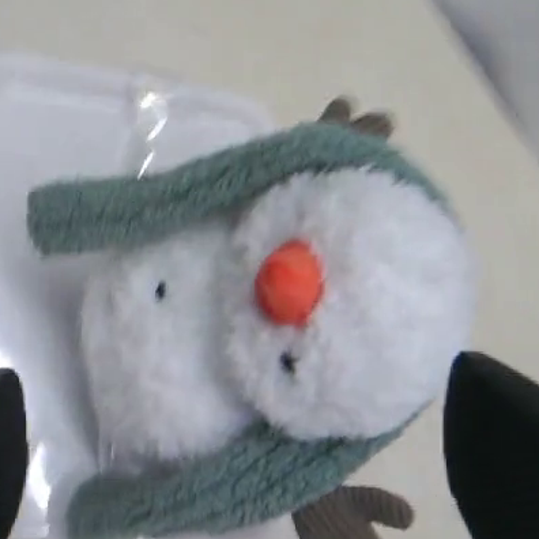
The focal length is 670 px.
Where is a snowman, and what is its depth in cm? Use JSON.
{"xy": [282, 293], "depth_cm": 23.3}
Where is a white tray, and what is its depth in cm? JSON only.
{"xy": [40, 121], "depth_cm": 38.9}
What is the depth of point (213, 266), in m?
0.274
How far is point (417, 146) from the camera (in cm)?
50.8
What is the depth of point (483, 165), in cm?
53.3
